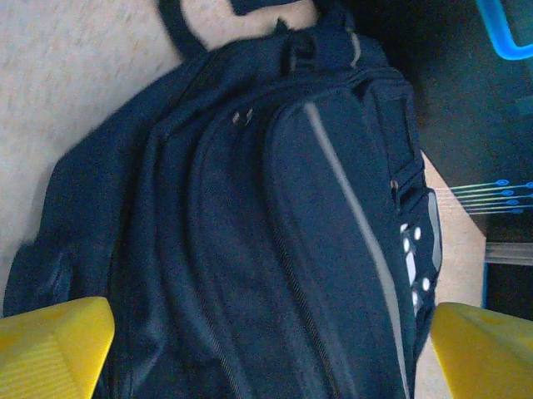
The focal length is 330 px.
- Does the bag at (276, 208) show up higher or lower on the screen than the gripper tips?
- Higher.
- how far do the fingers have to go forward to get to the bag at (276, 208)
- ~2.8 in.
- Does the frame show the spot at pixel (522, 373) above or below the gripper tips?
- Below.
